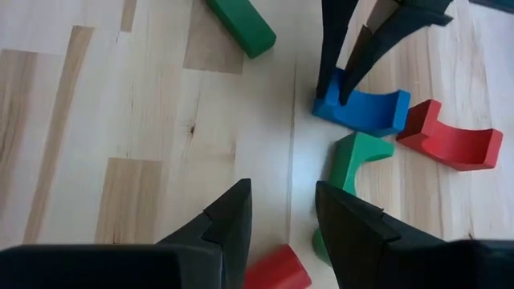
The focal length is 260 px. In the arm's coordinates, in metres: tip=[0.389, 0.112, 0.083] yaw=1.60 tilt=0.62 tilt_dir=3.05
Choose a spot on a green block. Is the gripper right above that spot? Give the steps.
Green block: pixel (249, 28)
Going straight down, the gripper lands at: (268, 199)
Gap right in the image ≈ -0.017 m
Gap up in the image ≈ 0.129 m
Image right, in the arm's axes = (cos(yaw), sin(yaw)) = (cos(1.60), sin(1.60)) = (-0.029, 1.000)
Image up, in the arm's axes = (-sin(yaw), cos(yaw)) = (-1.000, -0.029)
Move = gap right × image right + gap up × image up = -0.017 × (-0.029, 1.000) + 0.129 × (-1.000, -0.029) = (-0.129, -0.021) m
Goal = tip + move = (0.389, 0.112) + (-0.129, -0.021) = (0.260, 0.091) m
Length of the move = √((-0.129)² + (-0.021)²) = 0.131 m
Lined up (within 0.02 m)? 0.131 ≥ 0.02, so no
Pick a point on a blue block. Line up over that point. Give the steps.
Blue block: pixel (372, 113)
Going straight down, the gripper lands at: (268, 199)
Gap right in the image ≈ 0.079 m
Gap up in the image ≈ 0.065 m
Image right, in the arm's axes = (cos(yaw), sin(yaw)) = (cos(1.60), sin(1.60)) = (-0.029, 1.000)
Image up, in the arm's axes = (-sin(yaw), cos(yaw)) = (-1.000, -0.029)
Move = gap right × image right + gap up × image up = 0.079 × (-0.029, 1.000) + 0.065 × (-1.000, -0.029) = (-0.067, 0.077) m
Goal = tip + move = (0.389, 0.112) + (-0.067, 0.077) = (0.322, 0.189) m
Length of the move = √((-0.067)² + 0.077²) = 0.102 m
Lined up already (within 0.02 m)? 0.102 ≥ 0.02, so no
